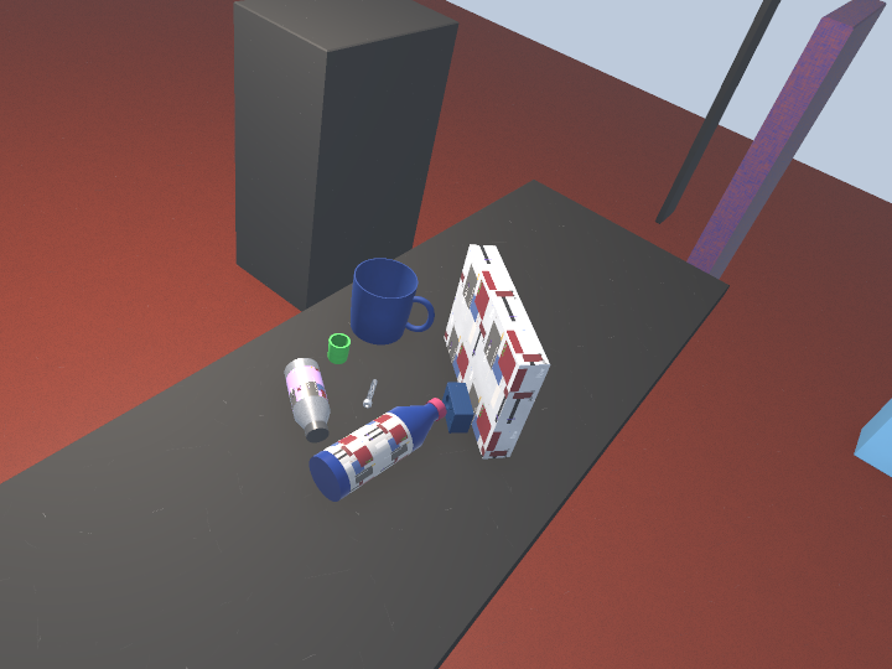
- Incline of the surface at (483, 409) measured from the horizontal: 90 deg
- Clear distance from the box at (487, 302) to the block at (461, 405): 0.7 centimeters
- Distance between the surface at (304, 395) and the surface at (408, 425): 14.5 centimeters
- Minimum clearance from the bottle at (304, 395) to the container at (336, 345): 4.1 centimeters
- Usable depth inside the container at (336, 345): 2.9 centimeters
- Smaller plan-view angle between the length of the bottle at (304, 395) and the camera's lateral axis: 71 deg
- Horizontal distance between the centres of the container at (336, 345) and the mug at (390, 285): 10.0 centimeters
